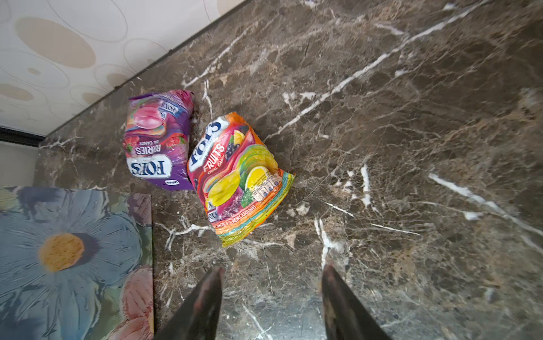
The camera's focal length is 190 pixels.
If this photo were flipped top-to-bottom, which side of the purple pouch near (157, 132) would the orange pouch near (242, 186) be on: left or right? Answer: right
Sweeping the gripper from the image's left edge toward its right edge, which object does it meet first, the purple pouch near (157, 132) or the orange pouch near (242, 186)? Answer: the purple pouch
If this photo were rotated 180 degrees, which would then sit nearer the bottom edge, the purple pouch near (157, 132) or the orange pouch near (242, 186)? Answer: the purple pouch
